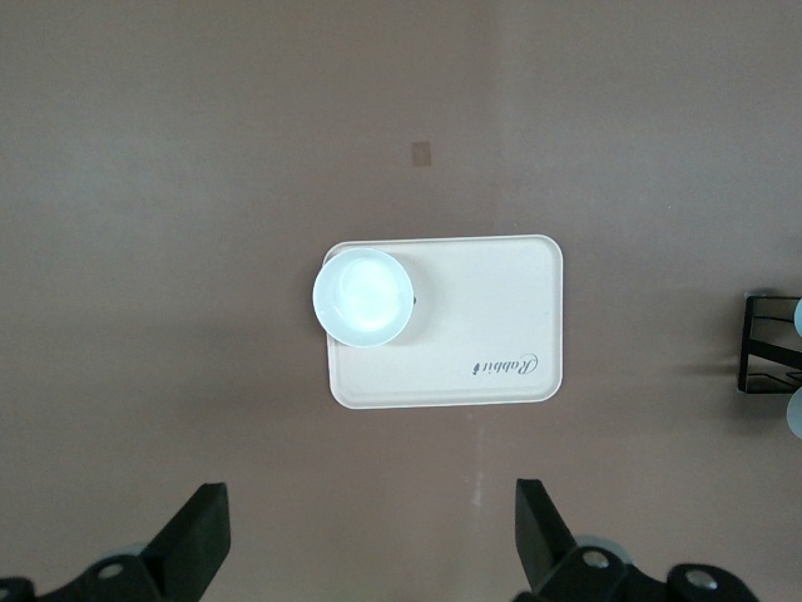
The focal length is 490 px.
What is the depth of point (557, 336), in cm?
63.7
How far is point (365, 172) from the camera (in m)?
0.608
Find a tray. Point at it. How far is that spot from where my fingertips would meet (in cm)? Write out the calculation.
Where the fingertips would meet: pixel (374, 490), depth ~ 16.4 cm
Tray: pixel (503, 320), depth ~ 63.4 cm
Ahead = object depth - fingertip depth = 63.4 - 16.4 = 47.0 cm
Right of the fingertips ~ 13.8 cm
Down from the fingertips ~ -4.4 cm
Total distance = sqrt(ahead**2 + right**2 + down**2) = sqrt(47.0**2 + 13.8**2 + (-4.4)**2) = 49.2 cm
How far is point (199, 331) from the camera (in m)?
0.635
